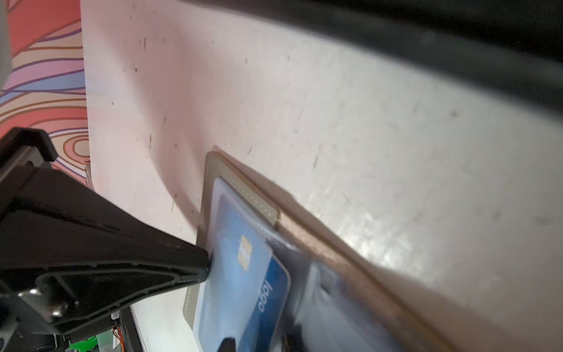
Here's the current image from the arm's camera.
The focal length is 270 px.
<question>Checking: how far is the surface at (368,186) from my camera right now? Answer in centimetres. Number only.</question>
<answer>7</answer>
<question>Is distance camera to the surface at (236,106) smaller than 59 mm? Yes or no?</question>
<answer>no</answer>
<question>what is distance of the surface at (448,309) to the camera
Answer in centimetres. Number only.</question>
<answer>6</answer>
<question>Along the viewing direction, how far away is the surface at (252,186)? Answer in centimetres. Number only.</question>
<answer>11</answer>
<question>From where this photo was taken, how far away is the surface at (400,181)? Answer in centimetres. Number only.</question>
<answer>7</answer>
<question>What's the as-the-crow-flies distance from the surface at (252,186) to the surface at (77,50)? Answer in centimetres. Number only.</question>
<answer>53</answer>
